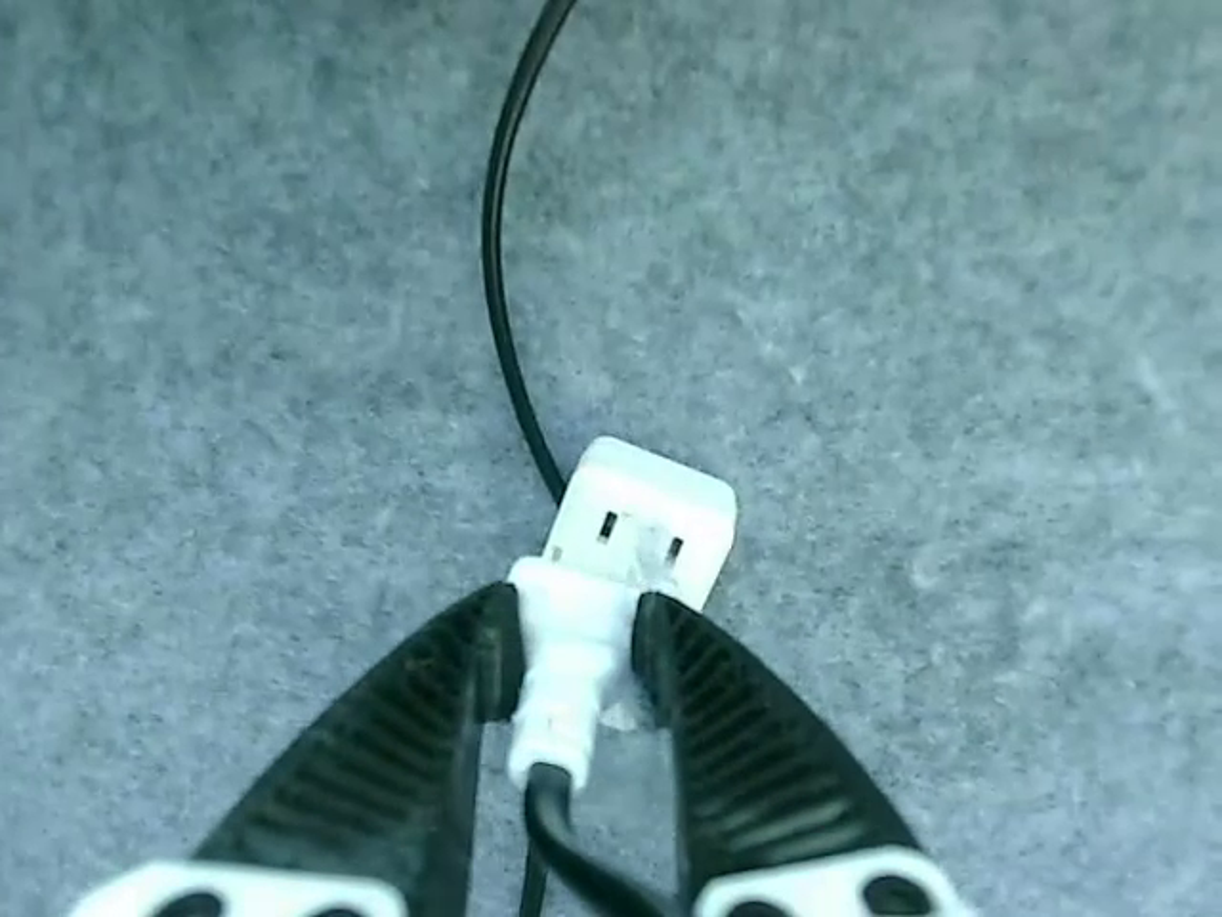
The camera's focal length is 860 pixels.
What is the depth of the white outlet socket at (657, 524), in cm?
15.0
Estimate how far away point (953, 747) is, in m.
0.170
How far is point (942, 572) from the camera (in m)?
0.162
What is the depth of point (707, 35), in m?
0.147
